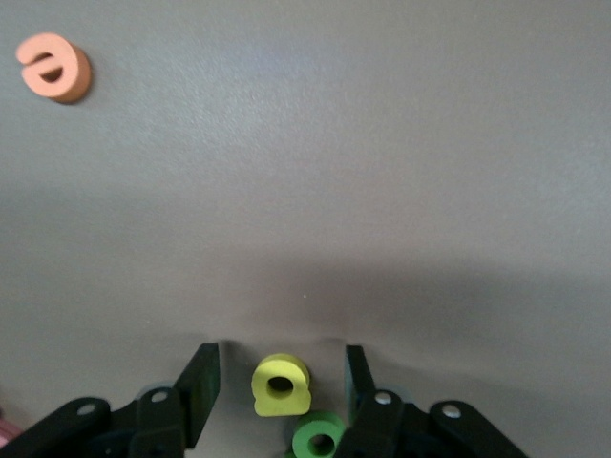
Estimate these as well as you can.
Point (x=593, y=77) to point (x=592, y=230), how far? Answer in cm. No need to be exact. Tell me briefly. Just about 6 cm.
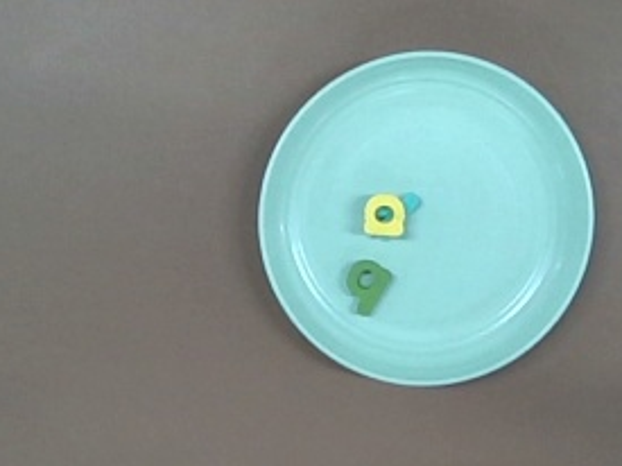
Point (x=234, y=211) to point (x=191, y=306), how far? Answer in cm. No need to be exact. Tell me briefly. Just about 7 cm.
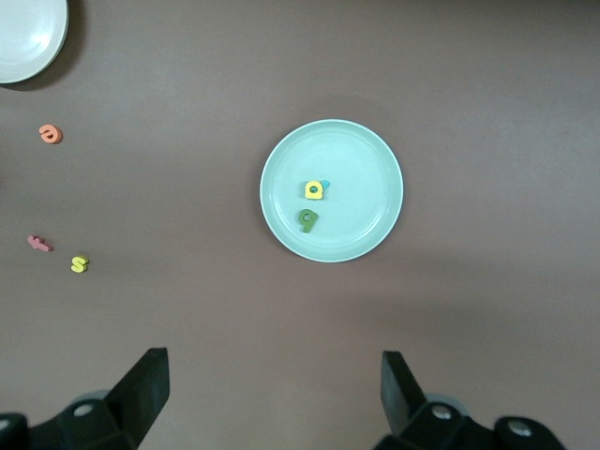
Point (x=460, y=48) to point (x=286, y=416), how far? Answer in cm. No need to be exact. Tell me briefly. Just about 62 cm.
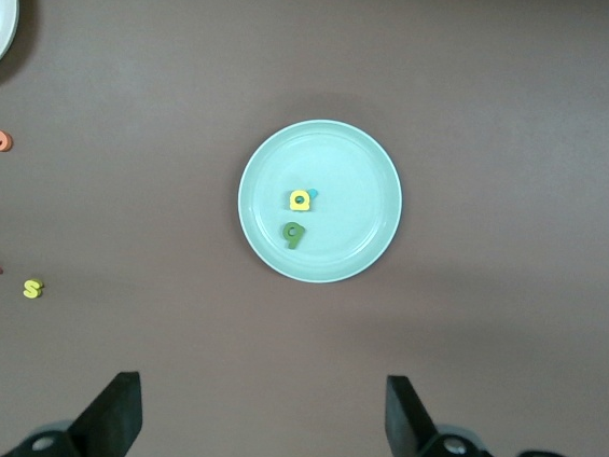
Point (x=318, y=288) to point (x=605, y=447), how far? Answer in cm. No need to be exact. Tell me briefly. Just about 46 cm.
